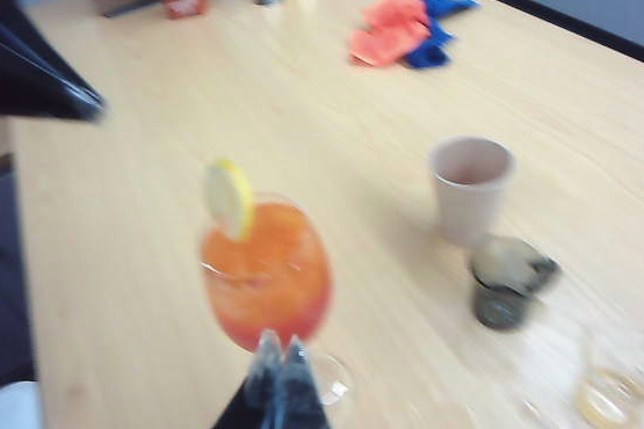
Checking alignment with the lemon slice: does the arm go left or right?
Left
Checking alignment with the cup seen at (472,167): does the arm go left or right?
Right
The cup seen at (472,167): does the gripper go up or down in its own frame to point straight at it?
Down
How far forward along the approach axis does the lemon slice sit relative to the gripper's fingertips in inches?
Approximately 7 in
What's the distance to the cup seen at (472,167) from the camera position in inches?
Approximately 20 in
